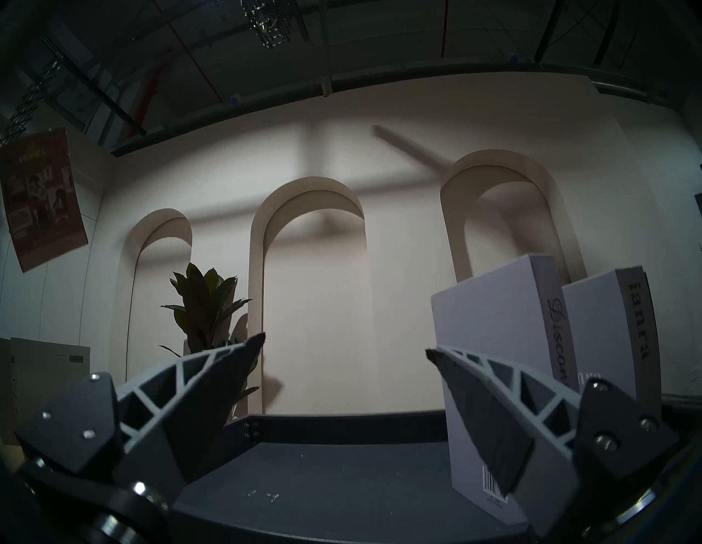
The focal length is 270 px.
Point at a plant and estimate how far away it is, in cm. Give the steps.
Location: (203, 316)
Endpoints: (187, 342), (217, 273)
Size in the image = sqrt((217 - 187)^2 + (342 - 273)^2) = 75 px
Real size ≈ 42.6 cm
Depth = focal length * real size / size in the image = 270 * 42.6 / 75 = 153.4 cm
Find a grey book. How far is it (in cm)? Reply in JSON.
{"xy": [508, 312], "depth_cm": 22.0}
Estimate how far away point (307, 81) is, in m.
2.09
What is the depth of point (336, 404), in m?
1.63
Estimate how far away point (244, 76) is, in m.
3.43
